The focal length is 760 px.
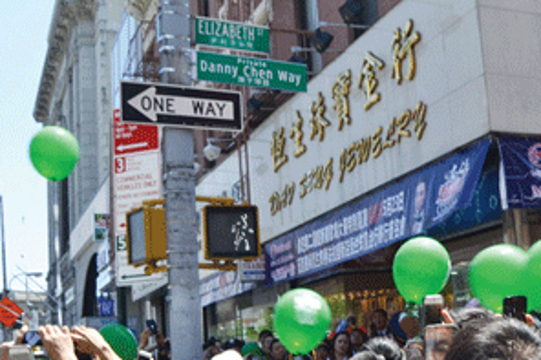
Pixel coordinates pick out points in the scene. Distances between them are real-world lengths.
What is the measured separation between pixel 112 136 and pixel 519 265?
19145 millimetres

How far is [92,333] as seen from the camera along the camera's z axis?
150 inches

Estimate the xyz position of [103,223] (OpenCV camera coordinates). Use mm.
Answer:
(-7063, 1919, 33468)

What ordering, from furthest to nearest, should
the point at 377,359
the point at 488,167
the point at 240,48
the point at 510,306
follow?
1. the point at 488,167
2. the point at 240,48
3. the point at 377,359
4. the point at 510,306

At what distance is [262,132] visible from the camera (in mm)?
17042

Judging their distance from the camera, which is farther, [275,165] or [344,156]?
[275,165]

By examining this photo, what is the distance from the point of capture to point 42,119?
69.5m

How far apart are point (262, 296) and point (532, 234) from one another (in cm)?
941

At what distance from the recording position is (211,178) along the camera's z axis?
20108mm

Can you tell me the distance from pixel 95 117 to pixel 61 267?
14.8 metres

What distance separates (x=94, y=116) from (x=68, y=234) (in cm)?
1209

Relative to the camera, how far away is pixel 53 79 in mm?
60831

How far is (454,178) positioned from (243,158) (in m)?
8.51

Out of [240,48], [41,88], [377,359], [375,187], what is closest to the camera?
[377,359]

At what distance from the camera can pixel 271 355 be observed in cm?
1152

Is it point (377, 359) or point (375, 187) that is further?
point (375, 187)

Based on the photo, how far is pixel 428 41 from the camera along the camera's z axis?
11.1 m

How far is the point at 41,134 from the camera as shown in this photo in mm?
7212

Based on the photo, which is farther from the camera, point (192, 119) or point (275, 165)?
point (275, 165)

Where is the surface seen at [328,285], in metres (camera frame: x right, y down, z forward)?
(1.21, 2.23, 15.82)

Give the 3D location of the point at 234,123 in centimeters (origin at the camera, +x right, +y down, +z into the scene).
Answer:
(-31, -51, 708)

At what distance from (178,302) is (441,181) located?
5.13 meters

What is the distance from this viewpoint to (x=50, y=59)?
190ft
